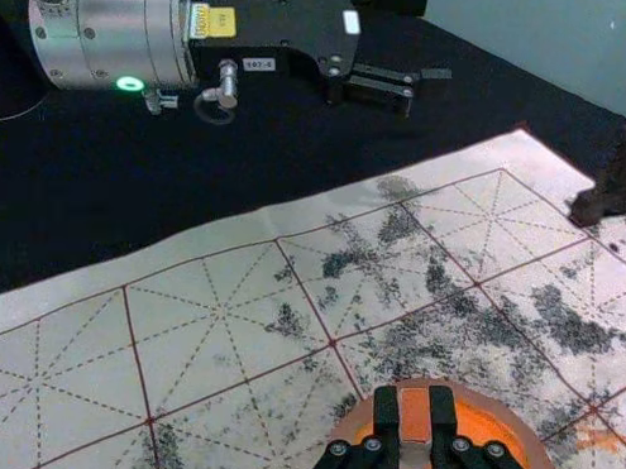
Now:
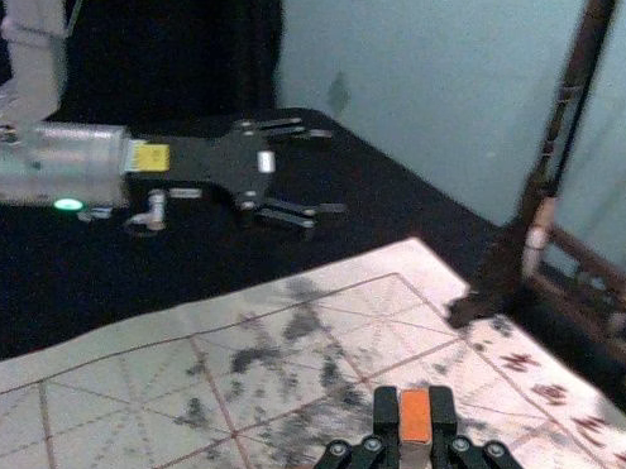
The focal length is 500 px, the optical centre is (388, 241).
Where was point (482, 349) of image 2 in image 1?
[618, 250]
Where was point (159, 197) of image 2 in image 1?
[230, 69]
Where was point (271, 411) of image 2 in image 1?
[371, 318]
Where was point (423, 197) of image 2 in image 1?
[526, 87]
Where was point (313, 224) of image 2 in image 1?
[413, 94]
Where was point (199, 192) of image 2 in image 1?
[274, 63]
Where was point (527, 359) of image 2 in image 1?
out of view
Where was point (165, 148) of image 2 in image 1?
[232, 11]
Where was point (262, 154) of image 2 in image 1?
[346, 14]
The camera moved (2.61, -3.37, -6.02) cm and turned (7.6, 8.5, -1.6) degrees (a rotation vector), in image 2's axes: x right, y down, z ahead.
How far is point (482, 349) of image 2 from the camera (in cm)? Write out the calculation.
In image 1: (618, 250)
Lens distortion: small
Without the rotation = (618, 250) rotated by (-7.6, -8.5, 1.6) degrees = (534, 320)
Disparity in x = 534 - 482 = 52 px
Pixels from centre = 534 - 388 = 146 px
Depth = (focal length * move right - pixels from centre * move ahead) / disparity = (500 * 2.61 - 146 * (-6.02)) / 52 = (1305 - (-878.92)) / 52 = 2183.92 / 52 = 42.0 cm
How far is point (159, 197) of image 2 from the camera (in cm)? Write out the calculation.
In image 1: (230, 69)
Lens distortion: small
Without the rotation = (230, 69) rotated by (-7.6, -8.5, 1.6) degrees = (156, 127)
Disparity in y = 127 - 197 = -70 px
Pixels from centre = 127 - 241 = -114 px
Depth = (focal length * move down - pixels from centre * move ahead) / disparity = (500 * (-3.37) - (-114) * (-6.02)) / (-70) = (-1685 - 686.28) / (-70) = -2371.28 / (-70) = 33.9 cm
